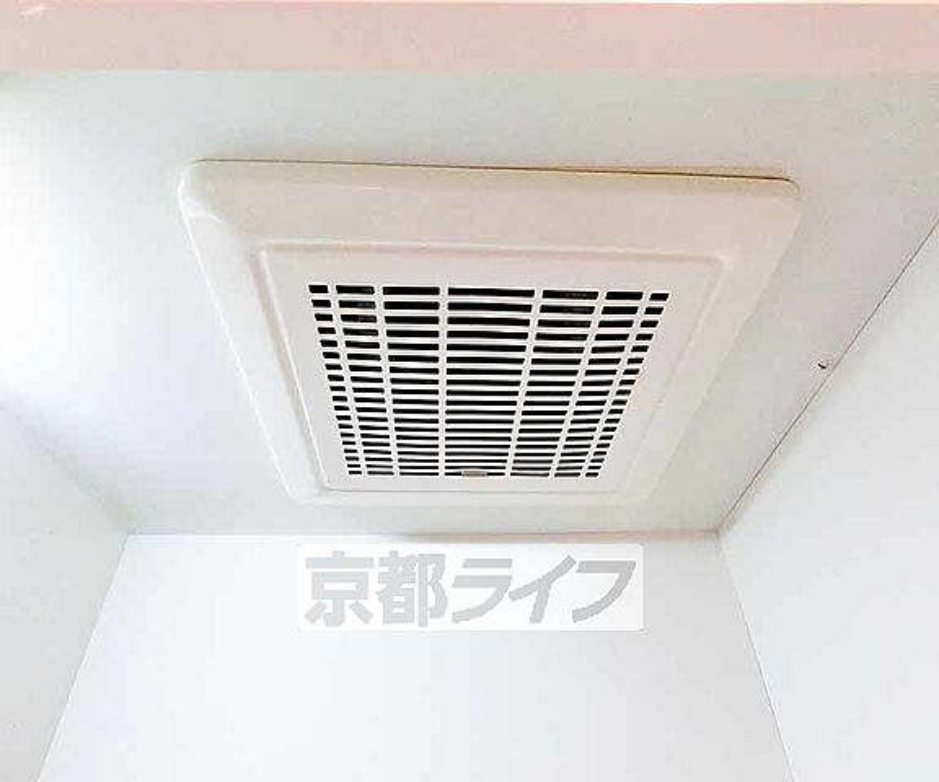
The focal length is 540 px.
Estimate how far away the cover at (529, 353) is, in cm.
43.7
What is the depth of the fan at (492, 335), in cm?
43.7
